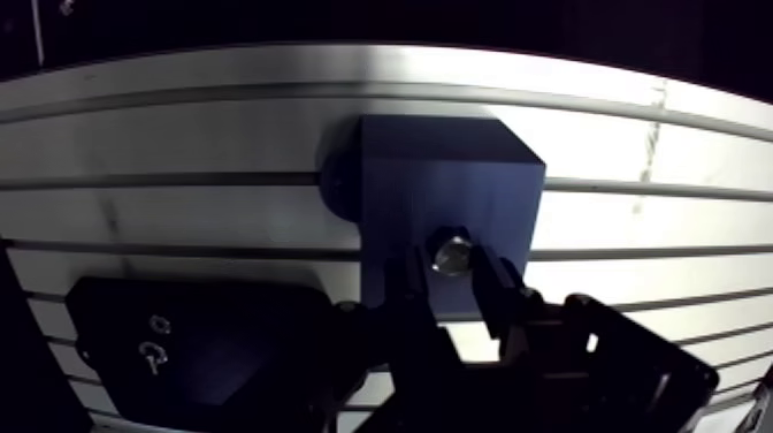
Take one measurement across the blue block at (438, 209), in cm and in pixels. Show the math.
Physical size ≈ 7.2 cm
Edge pixels: (361, 211), (538, 207)
Apparent size = √((538 − 361)² + (211 − 207)²) = 177 px
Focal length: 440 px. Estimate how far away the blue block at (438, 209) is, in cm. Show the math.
Distance = focal length × physical size ÷ apparent size = 440 × 7.2 ÷ 177 = 17.9 cm
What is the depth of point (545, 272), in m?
0.275
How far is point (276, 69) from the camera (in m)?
0.215
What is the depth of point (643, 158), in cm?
23.8
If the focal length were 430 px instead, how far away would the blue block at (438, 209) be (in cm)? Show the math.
Distance = focal length × physical size ÷ apparent size = 430 × 7.2 ÷ 177 = 17.5 cm
